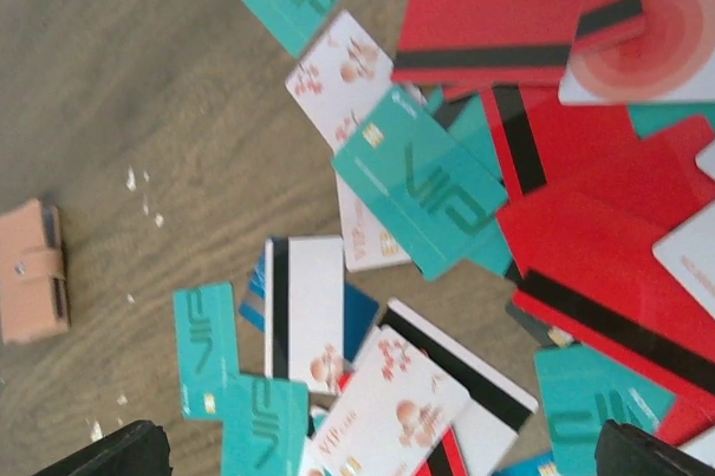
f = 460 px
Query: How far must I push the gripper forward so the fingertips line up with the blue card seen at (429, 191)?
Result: That'd be 6.0 inches.
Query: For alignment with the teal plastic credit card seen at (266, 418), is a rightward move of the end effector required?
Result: no
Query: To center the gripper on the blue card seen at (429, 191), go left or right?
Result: Hmm, right.
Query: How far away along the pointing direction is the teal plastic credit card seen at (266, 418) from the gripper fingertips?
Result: Still 5.5 inches.
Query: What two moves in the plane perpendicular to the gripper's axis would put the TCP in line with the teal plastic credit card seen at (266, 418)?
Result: Move 2.7 inches to the left and 4.6 inches down.
